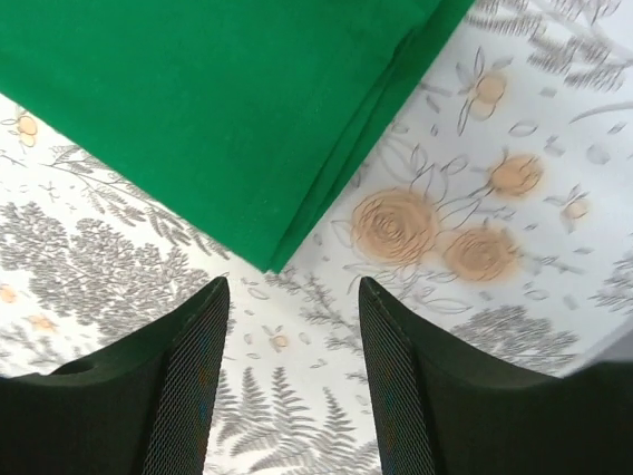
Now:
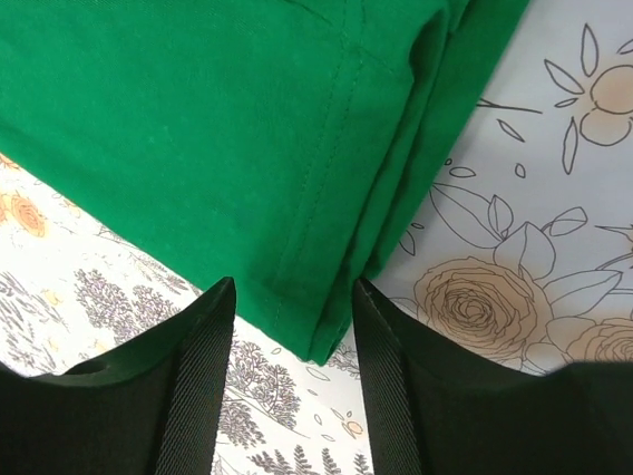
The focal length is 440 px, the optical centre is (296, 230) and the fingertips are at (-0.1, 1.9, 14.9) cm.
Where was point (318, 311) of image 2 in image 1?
[283, 229]
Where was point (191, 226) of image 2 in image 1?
[180, 154]
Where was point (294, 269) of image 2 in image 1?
[272, 192]
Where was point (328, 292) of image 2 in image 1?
[295, 213]
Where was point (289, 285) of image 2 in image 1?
[265, 205]
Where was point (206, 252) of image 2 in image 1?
[191, 177]
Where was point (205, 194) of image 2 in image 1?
[201, 127]
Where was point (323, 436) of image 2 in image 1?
[249, 355]
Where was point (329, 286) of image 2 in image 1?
[297, 208]
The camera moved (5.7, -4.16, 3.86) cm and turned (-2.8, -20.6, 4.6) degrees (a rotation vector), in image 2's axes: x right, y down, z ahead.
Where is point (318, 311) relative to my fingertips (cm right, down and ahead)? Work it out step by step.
Same point in image 1: (283, 229)
Lens distortion: small
Corrected for the turn = (283, 229) rotated by (2.8, 20.6, -4.6) degrees = (446, 201)
Parallax in x = 446 - 318 = 128 px
Pixels from centre = 446 - 296 = 150 px
Depth = (focal length * move right - pixels from centre * move ahead) / parallax = (440 * 5.7 - 150 * 3.86) / 128 = (2508 - 579) / 128 = 1929 / 128 = 15.1 cm
Right of the camera = (x - centre x) * depth / focal length = (318 - 296) * 15.1 / 440 = 0.8 cm
Down from the camera = (y - centre y) * depth / focal length = (311 - 230) * 15.1 / 440 = 2.8 cm
Offset = (right, down, depth) - fingertips = (0.8, 2.8, 15.1) - (-0.1, 1.9, 14.9) = (0.9, 0.9, 0.2) cm
Between the fingers? yes
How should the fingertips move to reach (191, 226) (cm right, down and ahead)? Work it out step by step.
Same point in image 1: (180, 154)
Lens distortion: small
Corrected for the turn = (180, 154) rotated by (2.8, 20.6, -4.6) degrees = (334, 137)
Parallax in x = 334 - 191 = 143 px
Pixels from centre = 334 - 296 = 38 px
Depth = (focal length * move right - pixels from centre * move ahead) / parallax = (440 * 5.7 - 38 * 3.86) / 143 = (2508 - 146.68) / 143 = 2361.32 / 143 = 16.5 cm
Right of the camera = (x - centre x) * depth / focal length = (191 - 296) * 16.5 / 440 = -3.9 cm
Down from the camera = (y - centre y) * depth / focal length = (226 - 230) * 16.5 / 440 = -0.1 cm
Offset = (right, down, depth) - fingertips = (-3.9, -0.1, 16.5) - (-0.1, 1.9, 14.9) = (-3.8, -2.0, 1.6) cm
Between the fingers? no
